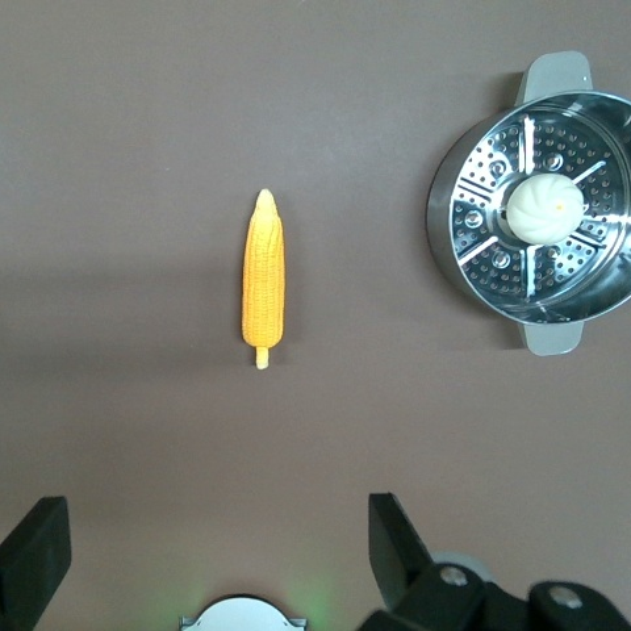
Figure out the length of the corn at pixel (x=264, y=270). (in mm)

209 millimeters

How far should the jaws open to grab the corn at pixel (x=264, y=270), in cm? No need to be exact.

5 centimeters

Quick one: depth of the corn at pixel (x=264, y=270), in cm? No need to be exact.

57 centimeters

